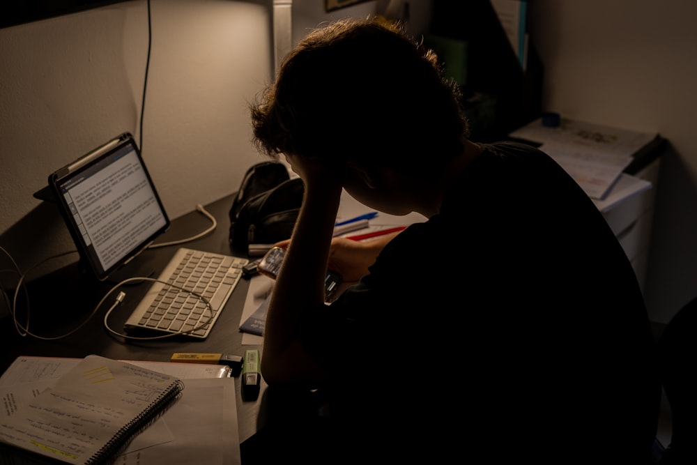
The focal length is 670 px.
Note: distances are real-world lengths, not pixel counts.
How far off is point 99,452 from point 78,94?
799 millimetres

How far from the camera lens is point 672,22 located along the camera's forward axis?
6.81 ft

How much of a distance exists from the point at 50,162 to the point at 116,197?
156 mm

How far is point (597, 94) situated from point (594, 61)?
11cm

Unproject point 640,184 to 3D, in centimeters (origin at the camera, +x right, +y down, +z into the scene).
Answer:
(81, -13, 187)

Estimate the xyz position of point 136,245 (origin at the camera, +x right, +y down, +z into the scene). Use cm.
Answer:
(-46, 3, 146)

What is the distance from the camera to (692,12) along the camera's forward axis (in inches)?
80.0

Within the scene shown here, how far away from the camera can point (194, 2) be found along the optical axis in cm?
158

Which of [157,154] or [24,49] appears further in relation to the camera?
[157,154]

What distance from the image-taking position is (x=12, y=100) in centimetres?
130

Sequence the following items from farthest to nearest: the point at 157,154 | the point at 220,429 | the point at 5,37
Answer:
the point at 157,154 > the point at 5,37 > the point at 220,429

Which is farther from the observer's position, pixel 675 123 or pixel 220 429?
pixel 675 123

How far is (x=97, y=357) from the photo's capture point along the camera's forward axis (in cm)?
115

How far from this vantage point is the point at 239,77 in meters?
1.78

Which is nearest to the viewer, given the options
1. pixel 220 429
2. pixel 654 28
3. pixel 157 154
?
pixel 220 429

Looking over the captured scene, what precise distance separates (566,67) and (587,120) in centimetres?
20

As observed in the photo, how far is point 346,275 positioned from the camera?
1378mm

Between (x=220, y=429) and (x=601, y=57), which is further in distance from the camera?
(x=601, y=57)

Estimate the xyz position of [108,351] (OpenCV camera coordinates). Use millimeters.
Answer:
(-430, 212, 1204)

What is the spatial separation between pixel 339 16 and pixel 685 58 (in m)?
1.08

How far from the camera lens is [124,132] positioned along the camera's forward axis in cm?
149

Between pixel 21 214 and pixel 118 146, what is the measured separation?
24 centimetres

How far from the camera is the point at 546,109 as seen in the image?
7.97 ft
